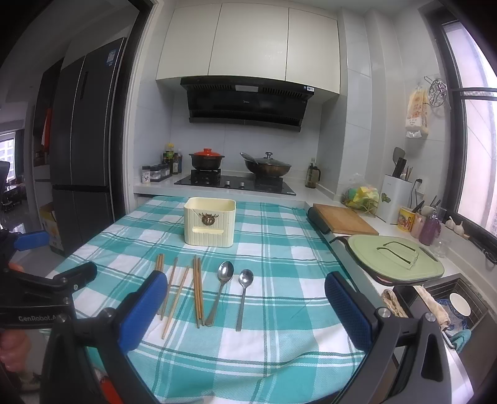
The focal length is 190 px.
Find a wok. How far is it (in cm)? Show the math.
Position in the image: (268, 166)
Edges: (245, 165), (290, 165)
Size in pixels = 290 - 245 = 45 px
True size ≈ 29.5 cm
Distance = focal length × true size / size in pixels = 190 × 29.5 / 45 = 124.6 cm
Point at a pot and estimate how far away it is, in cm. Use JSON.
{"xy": [206, 158], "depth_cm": 119.8}
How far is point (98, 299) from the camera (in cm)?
29.9
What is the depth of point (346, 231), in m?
0.615
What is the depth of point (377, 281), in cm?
36.2
